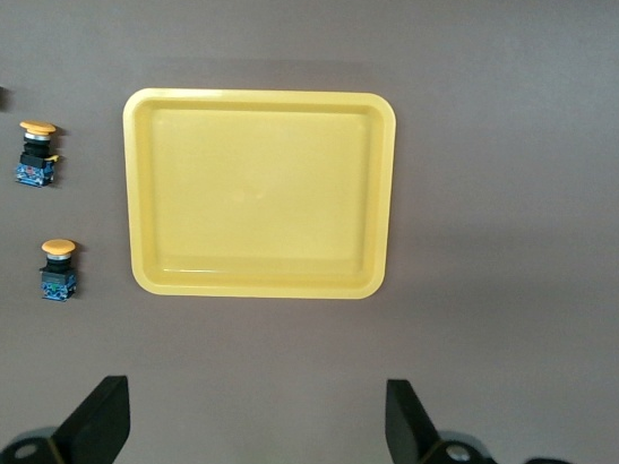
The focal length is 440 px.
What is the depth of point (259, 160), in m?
0.574
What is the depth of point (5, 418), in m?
0.662
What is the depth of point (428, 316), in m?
0.621
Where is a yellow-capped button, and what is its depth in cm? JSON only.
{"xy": [56, 247], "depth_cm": 57.9}
